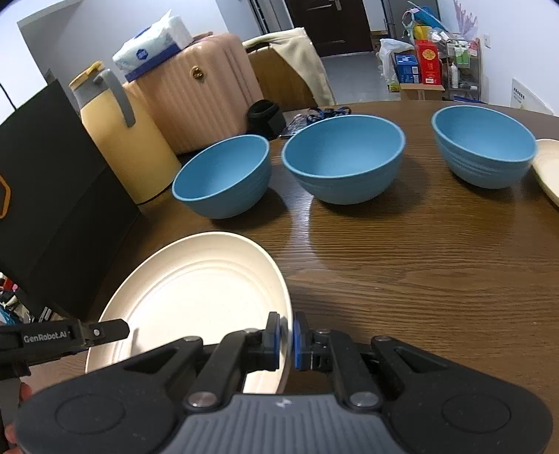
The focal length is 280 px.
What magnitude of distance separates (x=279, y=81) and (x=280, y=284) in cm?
69.5

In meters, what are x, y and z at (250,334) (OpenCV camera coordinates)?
(-0.011, 0.040, 0.098)

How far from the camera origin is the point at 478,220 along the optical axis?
0.860 ft

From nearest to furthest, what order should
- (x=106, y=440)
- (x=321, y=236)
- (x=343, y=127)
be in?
1. (x=106, y=440)
2. (x=321, y=236)
3. (x=343, y=127)

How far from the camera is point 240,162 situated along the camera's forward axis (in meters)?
0.43

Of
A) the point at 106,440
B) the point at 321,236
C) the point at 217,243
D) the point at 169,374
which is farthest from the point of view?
the point at 321,236

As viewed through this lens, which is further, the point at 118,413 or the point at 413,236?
the point at 413,236

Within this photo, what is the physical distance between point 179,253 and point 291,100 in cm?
64.1

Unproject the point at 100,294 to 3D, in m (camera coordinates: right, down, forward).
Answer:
(-0.311, 0.108, 0.391)

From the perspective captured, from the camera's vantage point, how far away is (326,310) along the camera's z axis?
0.26 metres

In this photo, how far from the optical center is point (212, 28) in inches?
83.06

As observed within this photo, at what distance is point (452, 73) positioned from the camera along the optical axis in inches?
55.38

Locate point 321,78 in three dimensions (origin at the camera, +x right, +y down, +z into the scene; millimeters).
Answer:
(111, -407, 665)

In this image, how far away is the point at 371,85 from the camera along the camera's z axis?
264.0 centimetres

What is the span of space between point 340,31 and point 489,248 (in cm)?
476.5

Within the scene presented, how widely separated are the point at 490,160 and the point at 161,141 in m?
0.56

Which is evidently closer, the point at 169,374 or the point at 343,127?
the point at 169,374

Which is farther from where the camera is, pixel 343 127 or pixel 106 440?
pixel 343 127

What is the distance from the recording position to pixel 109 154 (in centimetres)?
44.9

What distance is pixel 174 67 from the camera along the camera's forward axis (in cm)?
44.6

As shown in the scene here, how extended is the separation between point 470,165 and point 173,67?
1.714 ft

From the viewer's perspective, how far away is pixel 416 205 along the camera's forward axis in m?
0.31

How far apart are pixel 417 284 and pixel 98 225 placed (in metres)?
0.49
